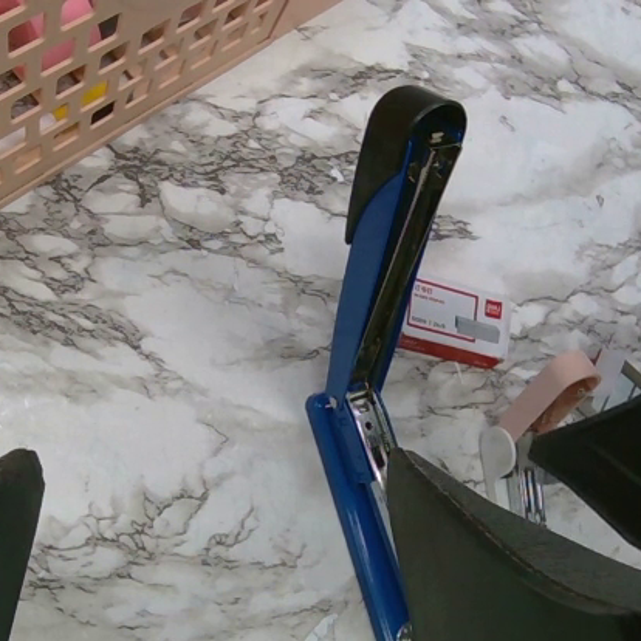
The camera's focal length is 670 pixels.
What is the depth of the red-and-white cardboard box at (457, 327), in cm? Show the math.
Physical size ≈ 4.0 cm
Opposite edges: (449, 359), (468, 289)
Size in pixels = sqrt((468 - 449)^2 + (359 - 289)^2) = 73 px
Distance = focal length * physical size / size in pixels = 670 * 4.0 / 73 = 36.7 cm
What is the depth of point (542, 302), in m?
0.40
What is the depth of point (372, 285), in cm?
26.7
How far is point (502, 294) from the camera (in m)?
0.39
